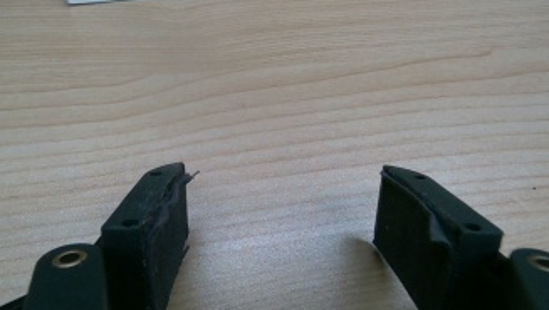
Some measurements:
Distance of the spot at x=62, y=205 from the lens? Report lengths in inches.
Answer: I'd estimate 4.2 in.
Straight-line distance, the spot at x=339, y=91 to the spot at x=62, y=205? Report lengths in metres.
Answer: It's about 0.110 m.
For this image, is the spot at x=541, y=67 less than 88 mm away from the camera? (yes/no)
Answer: no
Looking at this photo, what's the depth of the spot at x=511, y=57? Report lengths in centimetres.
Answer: Somewhere near 17.8 cm.
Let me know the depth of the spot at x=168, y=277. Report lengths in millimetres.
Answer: It's 75 mm away.
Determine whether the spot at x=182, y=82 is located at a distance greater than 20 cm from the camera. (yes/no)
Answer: no
